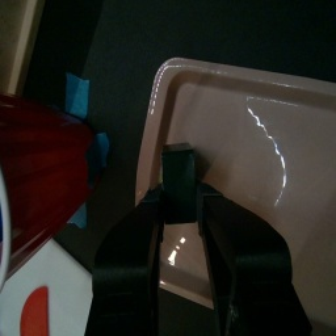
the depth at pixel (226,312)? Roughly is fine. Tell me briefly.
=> About 99 mm.
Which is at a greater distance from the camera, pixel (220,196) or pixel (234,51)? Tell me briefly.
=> Looks like pixel (234,51).
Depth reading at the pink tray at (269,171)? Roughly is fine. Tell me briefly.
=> Estimated at 160 mm.
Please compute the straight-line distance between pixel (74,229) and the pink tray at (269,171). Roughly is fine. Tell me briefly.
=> Around 190 mm.
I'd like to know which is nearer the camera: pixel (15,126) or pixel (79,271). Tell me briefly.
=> Pixel (15,126), I think.
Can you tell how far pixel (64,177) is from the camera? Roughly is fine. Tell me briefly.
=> 138 mm or so.
